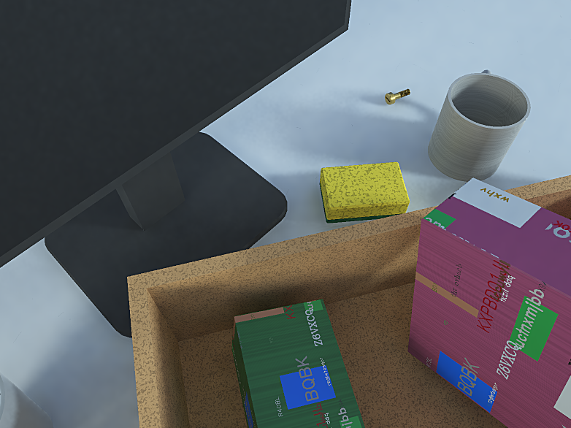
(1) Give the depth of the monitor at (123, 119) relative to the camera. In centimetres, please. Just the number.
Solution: 36.8
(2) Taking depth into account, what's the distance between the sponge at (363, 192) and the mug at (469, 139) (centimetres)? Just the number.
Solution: 12.3
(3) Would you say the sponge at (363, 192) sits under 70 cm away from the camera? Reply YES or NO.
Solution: YES
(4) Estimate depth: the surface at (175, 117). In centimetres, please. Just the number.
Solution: 41.0
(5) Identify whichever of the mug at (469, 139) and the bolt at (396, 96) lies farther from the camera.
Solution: bolt
